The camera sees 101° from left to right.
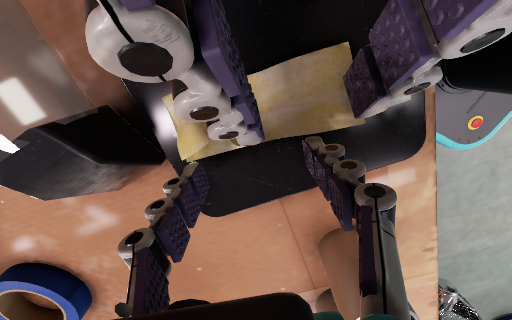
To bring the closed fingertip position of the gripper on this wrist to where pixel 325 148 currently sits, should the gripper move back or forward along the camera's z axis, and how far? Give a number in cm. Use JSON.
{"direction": "back", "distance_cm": 2.0}

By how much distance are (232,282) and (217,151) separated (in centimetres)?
20.2

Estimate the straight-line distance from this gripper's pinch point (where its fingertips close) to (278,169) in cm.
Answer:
5.1

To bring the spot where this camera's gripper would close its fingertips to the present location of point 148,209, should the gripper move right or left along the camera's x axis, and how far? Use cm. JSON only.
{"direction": "left", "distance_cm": 5.6}

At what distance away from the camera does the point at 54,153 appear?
0.12 m

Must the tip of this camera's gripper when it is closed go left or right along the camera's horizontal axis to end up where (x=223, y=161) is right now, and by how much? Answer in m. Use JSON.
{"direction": "left", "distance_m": 0.028}

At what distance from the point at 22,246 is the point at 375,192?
14.91 inches

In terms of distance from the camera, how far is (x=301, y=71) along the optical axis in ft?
0.49

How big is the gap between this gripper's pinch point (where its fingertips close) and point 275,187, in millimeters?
60

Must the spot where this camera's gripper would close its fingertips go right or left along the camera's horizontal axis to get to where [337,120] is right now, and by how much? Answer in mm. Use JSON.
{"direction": "right", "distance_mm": 55}

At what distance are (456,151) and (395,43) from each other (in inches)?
52.67

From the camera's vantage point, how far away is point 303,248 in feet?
0.86

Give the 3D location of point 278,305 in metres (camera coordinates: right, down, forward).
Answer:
(0.002, 0.015, 0.021)

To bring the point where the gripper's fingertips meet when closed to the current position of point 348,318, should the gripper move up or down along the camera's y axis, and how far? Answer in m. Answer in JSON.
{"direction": "down", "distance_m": 0.124}

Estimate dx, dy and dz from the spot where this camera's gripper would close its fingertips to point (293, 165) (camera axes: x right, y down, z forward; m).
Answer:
(0.035, -0.004, 0.045)

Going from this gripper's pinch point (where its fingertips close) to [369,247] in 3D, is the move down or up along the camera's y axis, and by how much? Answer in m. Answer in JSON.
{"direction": "down", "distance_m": 0.018}

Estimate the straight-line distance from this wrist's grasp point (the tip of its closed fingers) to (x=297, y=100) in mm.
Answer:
60

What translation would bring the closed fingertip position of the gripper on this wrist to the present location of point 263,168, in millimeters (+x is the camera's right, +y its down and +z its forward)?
(8, -1, 46)

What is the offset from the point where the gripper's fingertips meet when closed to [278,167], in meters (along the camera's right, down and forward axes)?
(0.022, -0.002, 0.046)

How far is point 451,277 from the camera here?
140.8 cm
